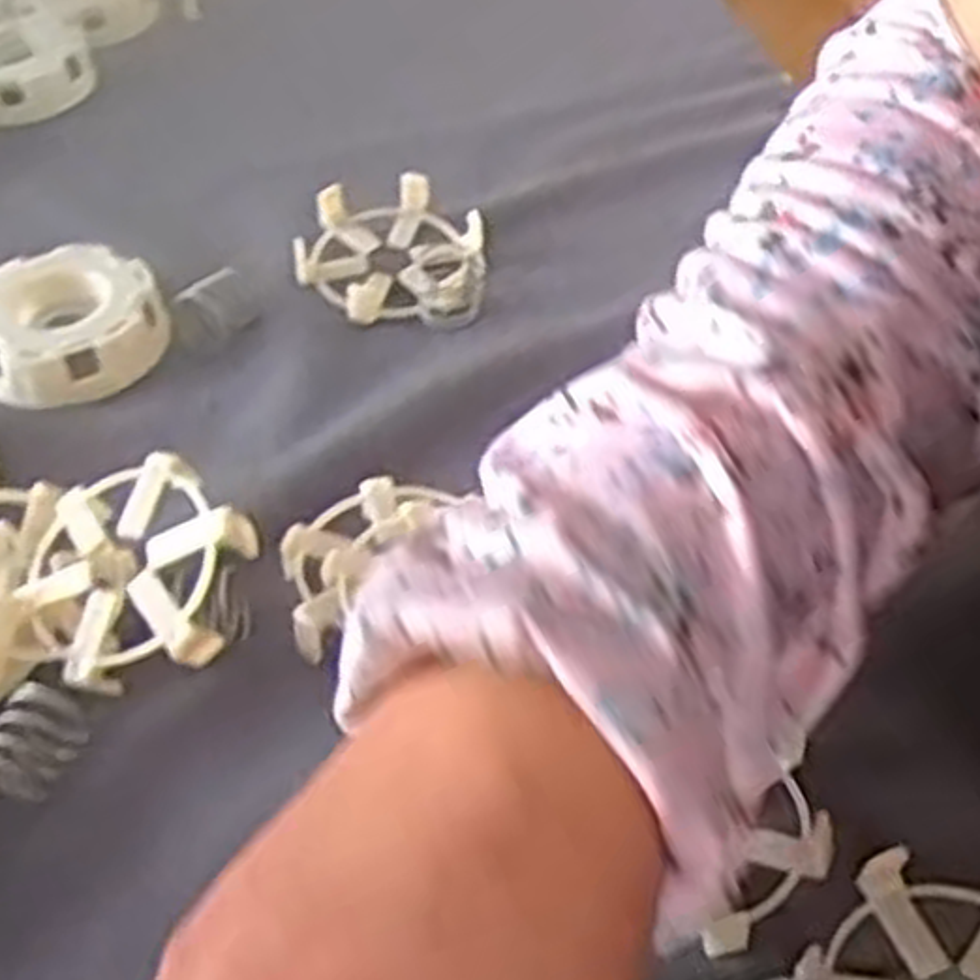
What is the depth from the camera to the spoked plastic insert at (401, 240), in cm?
49.1
